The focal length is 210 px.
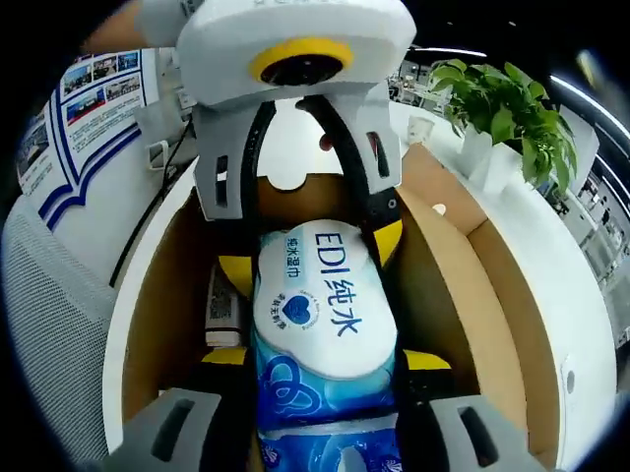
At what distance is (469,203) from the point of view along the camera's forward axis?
179 mm

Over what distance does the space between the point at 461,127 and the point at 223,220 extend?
56.3cm

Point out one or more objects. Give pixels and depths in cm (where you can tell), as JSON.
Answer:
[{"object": "barcode label", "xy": [223, 310], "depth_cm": 13.4}, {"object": "white table", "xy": [581, 324]}, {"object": "cardboard walls", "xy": [463, 285], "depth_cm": 10.5}]

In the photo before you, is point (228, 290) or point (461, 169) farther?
point (461, 169)

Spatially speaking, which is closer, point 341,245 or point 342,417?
point 342,417

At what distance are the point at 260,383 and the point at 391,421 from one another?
72 mm

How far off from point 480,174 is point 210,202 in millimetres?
492

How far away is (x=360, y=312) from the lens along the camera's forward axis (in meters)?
0.104

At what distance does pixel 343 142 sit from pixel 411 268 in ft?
0.270

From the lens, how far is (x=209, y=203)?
3.77 inches

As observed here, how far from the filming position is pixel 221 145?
8.2cm

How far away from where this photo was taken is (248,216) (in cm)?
10.7

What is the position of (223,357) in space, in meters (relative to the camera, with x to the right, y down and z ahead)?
(-0.047, 0.048, 0.079)

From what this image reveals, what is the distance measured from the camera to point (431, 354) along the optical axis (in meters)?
0.086

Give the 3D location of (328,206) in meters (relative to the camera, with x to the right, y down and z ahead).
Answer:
(0.003, -0.036, 0.158)

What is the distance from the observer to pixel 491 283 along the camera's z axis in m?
0.176

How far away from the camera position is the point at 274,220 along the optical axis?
0.533 ft

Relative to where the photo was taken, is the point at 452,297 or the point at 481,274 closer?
the point at 452,297
